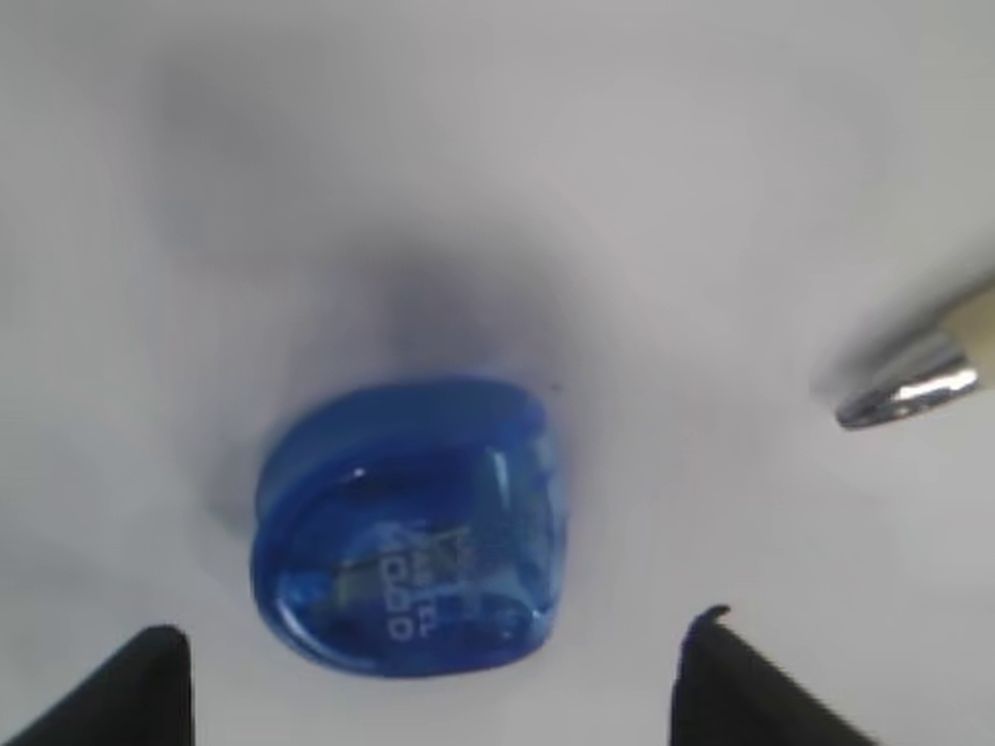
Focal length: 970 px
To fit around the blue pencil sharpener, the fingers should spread 38 mm.
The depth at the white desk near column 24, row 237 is 114 mm.
